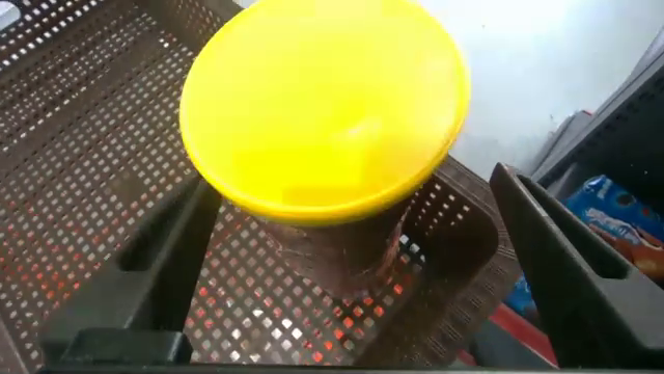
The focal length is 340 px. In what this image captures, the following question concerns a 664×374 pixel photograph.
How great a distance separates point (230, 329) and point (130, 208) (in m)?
0.147

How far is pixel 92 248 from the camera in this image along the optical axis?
11.79 inches

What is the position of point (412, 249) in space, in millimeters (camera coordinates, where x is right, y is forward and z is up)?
(65, 273, -45)

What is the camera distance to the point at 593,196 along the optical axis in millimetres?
478

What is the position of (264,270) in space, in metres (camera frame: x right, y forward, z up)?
(-0.056, 0.283, -0.064)

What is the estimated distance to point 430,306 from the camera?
0.684ft

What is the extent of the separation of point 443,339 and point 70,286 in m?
0.303

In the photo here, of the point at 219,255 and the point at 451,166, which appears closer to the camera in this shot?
the point at 451,166

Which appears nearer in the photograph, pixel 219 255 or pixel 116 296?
pixel 116 296

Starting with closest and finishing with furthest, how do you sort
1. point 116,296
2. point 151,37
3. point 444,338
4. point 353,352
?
point 116,296, point 444,338, point 353,352, point 151,37

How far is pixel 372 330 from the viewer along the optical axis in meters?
0.251

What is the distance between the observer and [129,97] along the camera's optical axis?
0.359 meters

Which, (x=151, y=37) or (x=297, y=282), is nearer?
(x=297, y=282)

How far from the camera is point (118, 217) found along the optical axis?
1.011 ft

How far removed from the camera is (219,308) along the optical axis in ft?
0.905

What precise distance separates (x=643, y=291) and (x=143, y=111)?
398 millimetres

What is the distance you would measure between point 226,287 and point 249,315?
3.1 cm

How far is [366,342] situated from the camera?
25.0 cm

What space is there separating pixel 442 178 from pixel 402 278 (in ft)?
0.309

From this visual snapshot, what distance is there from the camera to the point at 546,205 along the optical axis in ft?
0.338

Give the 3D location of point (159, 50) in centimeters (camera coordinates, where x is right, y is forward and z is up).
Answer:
(-19.5, 38.1, 16.3)

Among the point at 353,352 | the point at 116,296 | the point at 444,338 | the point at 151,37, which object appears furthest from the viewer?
the point at 151,37

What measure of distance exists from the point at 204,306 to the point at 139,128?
19.6 centimetres
